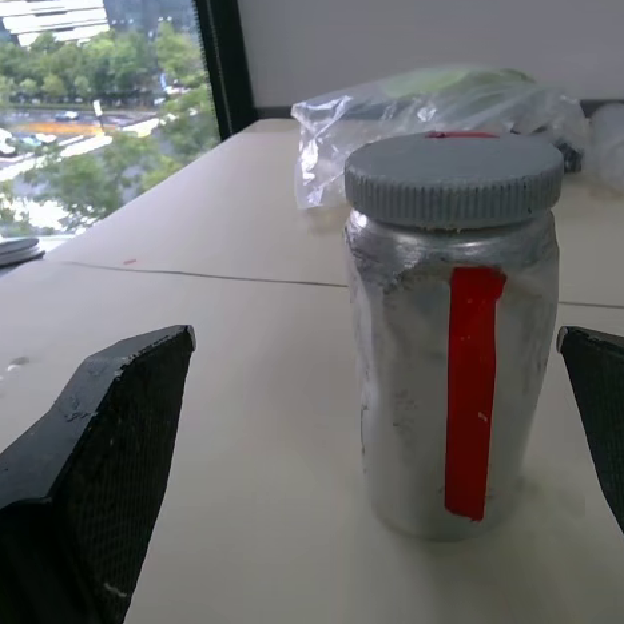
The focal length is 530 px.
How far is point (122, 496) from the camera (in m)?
0.068
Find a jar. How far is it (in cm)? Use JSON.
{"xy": [452, 372], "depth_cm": 11.4}
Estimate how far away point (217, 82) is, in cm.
68.0
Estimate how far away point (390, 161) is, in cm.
11.5
